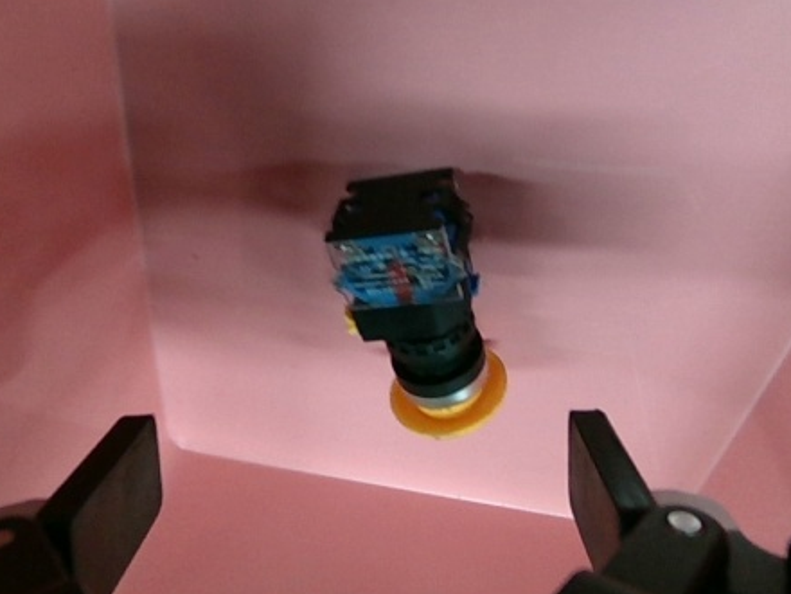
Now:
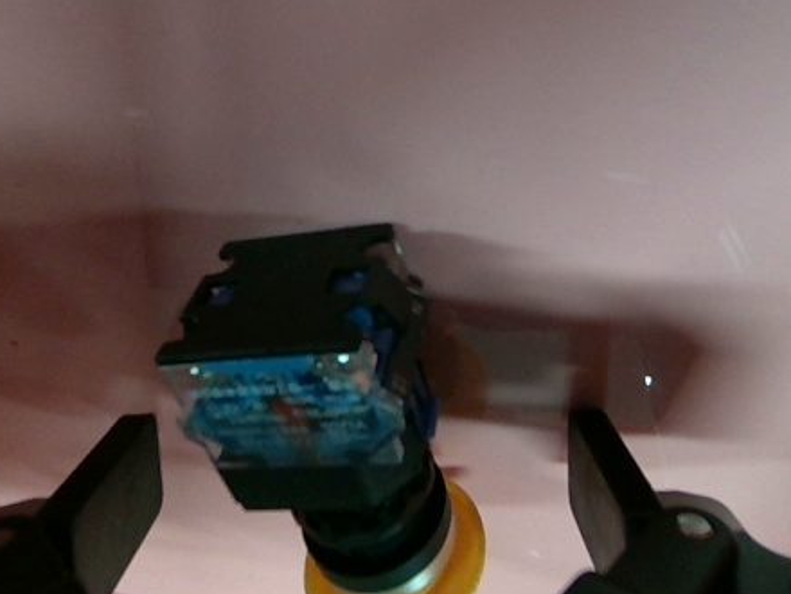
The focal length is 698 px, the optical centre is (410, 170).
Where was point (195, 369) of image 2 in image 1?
[343, 246]
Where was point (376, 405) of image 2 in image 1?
[449, 263]
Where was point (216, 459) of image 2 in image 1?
[350, 305]
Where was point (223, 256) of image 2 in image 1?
[349, 190]
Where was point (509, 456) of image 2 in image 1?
[525, 328]
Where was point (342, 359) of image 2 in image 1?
[430, 237]
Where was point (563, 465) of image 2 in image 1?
[561, 334]
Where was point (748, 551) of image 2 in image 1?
on the gripper
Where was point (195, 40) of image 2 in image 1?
[342, 60]
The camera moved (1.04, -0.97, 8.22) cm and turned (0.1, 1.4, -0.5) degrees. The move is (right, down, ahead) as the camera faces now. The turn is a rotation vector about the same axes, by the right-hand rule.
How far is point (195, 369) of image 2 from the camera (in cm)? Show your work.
Same point in image 1: (343, 246)
Lens distortion: small
Corrected for the turn = (343, 246) rotated by (-0.1, -1.4, 0.5) degrees = (325, 247)
Parallax in x = 325 − 195 = 130 px
Pixels from centre = 325 − 410 = -85 px
Depth = (focal length × move right − pixels from centre × move ahead) / parallax = (698 × 1.04 − (-85) × 8.22) / 130 = (725.92 − (-698.7)) / 130 = 1424.62 / 130 = 11.0 cm
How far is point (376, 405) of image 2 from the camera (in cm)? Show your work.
Same point in image 1: (449, 263)
Lens distortion: small
Corrected for the turn = (449, 263) rotated by (-0.1, -1.4, 0.5) degrees = (431, 264)
Parallax in y = 264 − 405 = -141 px
Pixels from centre = 264 − 170 = 94 px
Depth = (focal length × move down − pixels from centre × move ahead) / parallax = (698 × (-0.97) − 94 × 8.22) / (-141) = (-677.06 − 772.68) / (-141) = -1449.74 / (-141) = 10.3 cm
